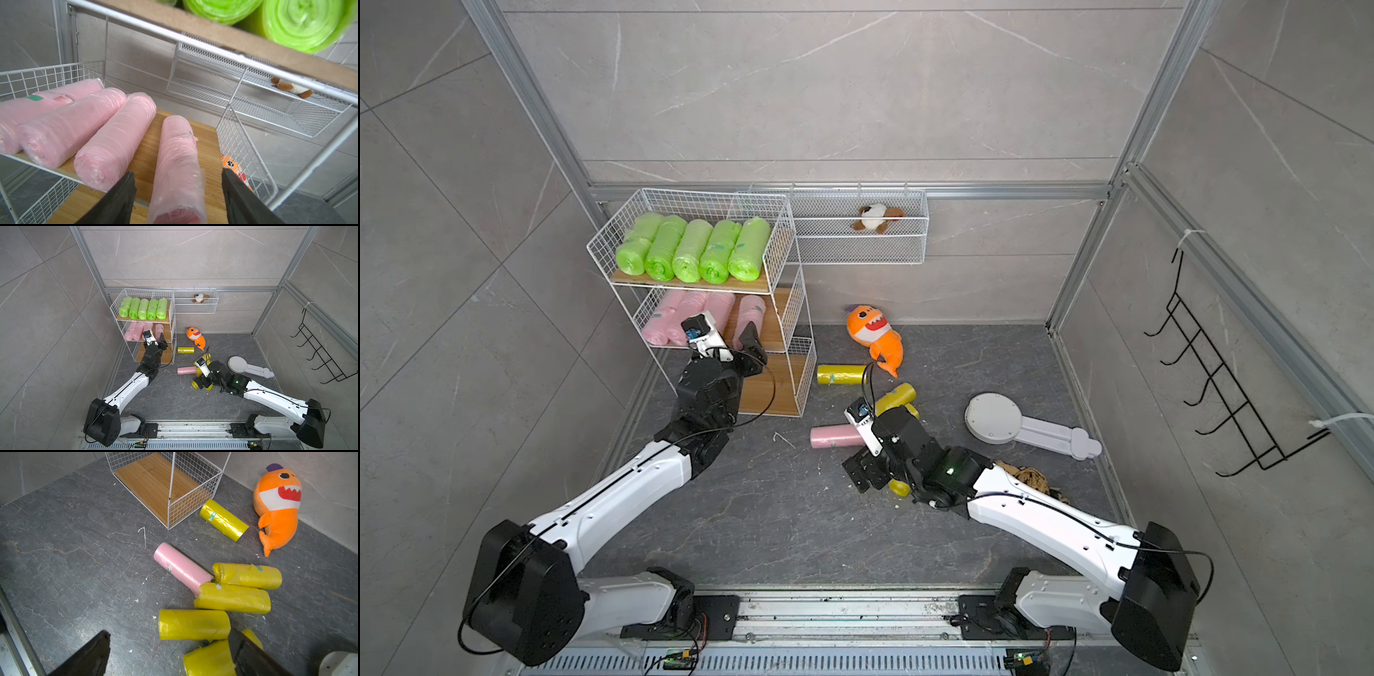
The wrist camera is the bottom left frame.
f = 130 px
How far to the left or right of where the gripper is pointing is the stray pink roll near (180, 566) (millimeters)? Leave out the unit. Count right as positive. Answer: +15
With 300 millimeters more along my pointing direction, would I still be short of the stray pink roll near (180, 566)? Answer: No
